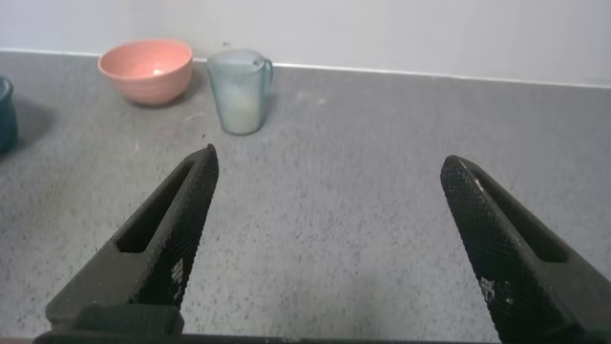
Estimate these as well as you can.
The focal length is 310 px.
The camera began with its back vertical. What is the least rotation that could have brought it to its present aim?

45 degrees.

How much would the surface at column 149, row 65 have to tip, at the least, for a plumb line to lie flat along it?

36 degrees.

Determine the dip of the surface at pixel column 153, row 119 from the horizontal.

0 degrees.

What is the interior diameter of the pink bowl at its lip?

136 millimeters.

